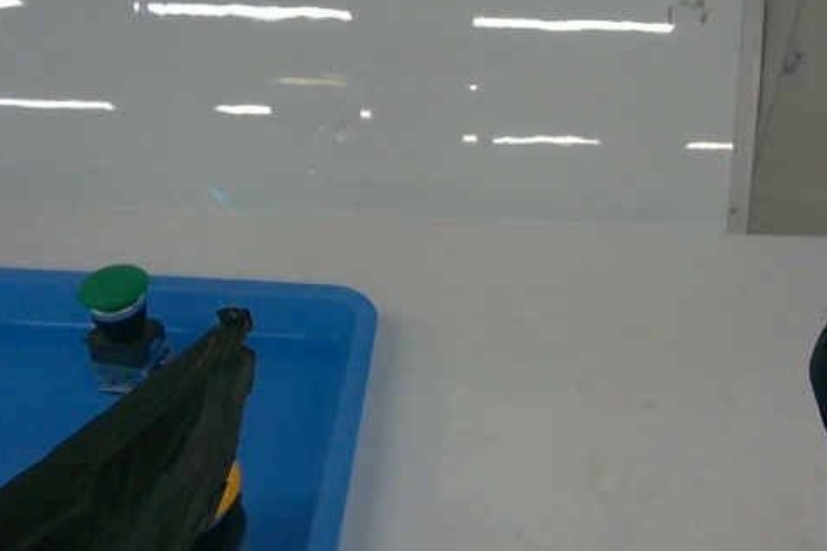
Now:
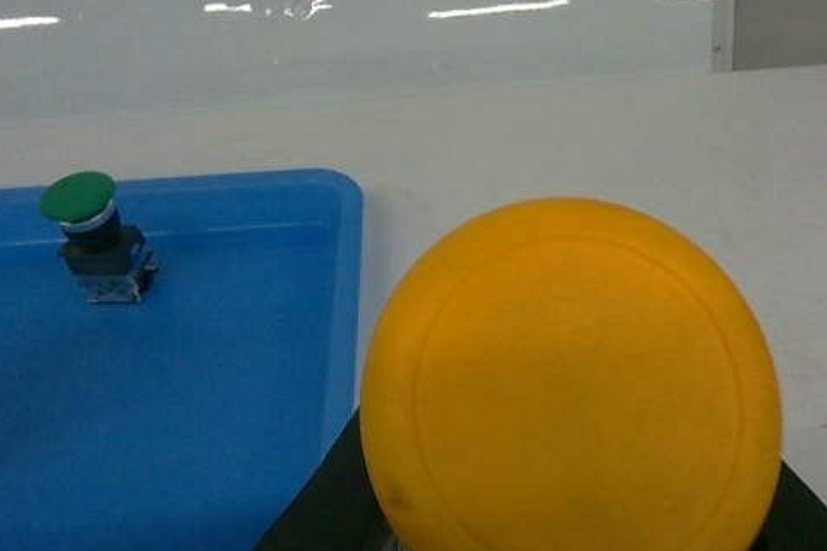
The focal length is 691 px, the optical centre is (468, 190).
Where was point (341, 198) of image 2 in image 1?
[356, 318]
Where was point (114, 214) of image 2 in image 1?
[143, 308]
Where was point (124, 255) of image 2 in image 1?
[143, 349]
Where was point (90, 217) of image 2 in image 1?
[120, 309]
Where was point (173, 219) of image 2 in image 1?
[192, 316]
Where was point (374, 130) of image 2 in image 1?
[395, 250]
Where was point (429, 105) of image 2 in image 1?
[451, 233]
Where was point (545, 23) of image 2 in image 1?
[569, 167]
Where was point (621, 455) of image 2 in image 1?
moved
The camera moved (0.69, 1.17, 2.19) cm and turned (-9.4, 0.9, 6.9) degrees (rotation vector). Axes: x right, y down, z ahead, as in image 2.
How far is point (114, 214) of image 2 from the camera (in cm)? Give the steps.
In image 1: (143, 308)
Lens distortion: small
Without the rotation = (143, 308) rotated by (9.4, -0.9, -6.9) degrees = (146, 232)
Parallax in x = 146 - 114 = 32 px
Pixels from centre = 146 - 468 = -322 px
Depth = (focal length * move right - pixels from centre * move ahead) / parallax = (691 * 0.69 - (-322) * 2.19) / 32 = (476.79 - (-705.18)) / 32 = 1181.97 / 32 = 36.9 cm
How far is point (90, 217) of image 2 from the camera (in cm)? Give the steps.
In image 1: (120, 309)
Lens distortion: small
Without the rotation = (120, 309) rotated by (9.4, -0.9, -6.9) degrees = (123, 236)
Parallax in x = 123 - 90 = 33 px
Pixels from centre = 123 - 468 = -345 px
Depth = (focal length * move right - pixels from centre * move ahead) / parallax = (691 * 0.69 - (-345) * 2.19) / 33 = (476.79 - (-755.55)) / 33 = 1232.34 / 33 = 37.3 cm
